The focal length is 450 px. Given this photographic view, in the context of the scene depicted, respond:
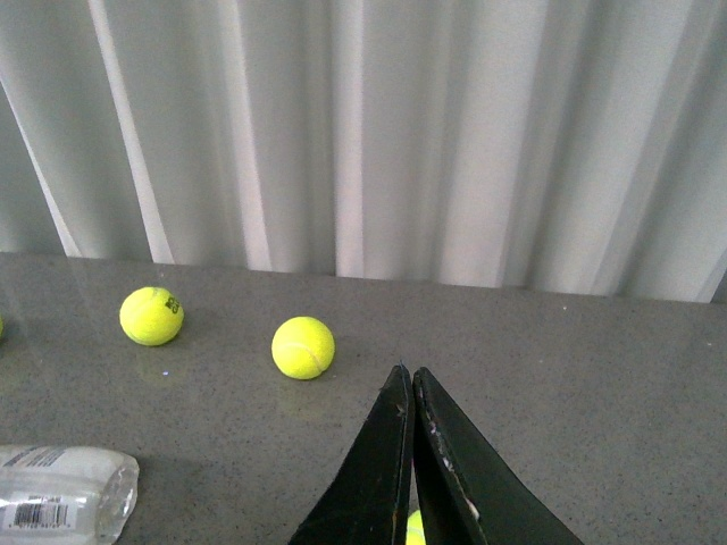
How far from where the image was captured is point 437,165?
0.631 m

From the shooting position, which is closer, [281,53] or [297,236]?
[281,53]

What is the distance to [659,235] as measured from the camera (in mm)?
663

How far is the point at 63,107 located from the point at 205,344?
378 mm

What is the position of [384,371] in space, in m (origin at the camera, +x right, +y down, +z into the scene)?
(0.023, 0.107, 0.518)

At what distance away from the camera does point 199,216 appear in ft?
2.270

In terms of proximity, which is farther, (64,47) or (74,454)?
(64,47)

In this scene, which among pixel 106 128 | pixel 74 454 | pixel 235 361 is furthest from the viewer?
pixel 106 128

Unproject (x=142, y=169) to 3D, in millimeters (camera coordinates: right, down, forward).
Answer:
(-305, -149, 619)

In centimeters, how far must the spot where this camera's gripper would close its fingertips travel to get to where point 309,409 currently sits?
38.8

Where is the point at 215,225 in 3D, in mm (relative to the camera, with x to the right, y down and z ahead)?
(-234, -83, 710)

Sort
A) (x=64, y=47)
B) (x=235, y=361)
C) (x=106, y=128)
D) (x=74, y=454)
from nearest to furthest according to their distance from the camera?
(x=74, y=454), (x=235, y=361), (x=64, y=47), (x=106, y=128)

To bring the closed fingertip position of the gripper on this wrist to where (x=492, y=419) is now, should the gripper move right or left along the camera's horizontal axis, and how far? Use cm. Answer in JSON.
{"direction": "right", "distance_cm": 12.4}

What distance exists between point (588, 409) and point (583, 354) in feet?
0.311

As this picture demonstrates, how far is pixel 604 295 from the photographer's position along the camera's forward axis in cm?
68.7

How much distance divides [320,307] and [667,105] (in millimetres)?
501

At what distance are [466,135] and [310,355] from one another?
1.129 feet

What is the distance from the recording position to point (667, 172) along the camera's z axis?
610mm

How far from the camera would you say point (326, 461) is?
0.413 metres

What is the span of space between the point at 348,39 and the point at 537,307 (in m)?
0.433

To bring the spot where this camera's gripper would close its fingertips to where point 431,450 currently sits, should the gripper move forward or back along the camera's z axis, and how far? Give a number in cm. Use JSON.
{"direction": "back", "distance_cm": 2.4}

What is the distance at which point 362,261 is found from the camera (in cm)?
67.9

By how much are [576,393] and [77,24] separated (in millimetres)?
735

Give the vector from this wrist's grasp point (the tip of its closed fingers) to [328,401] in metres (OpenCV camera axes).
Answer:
(-0.045, 0.107, 0.376)

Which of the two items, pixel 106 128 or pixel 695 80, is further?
pixel 106 128

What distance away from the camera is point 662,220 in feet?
2.136

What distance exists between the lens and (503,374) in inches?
20.51
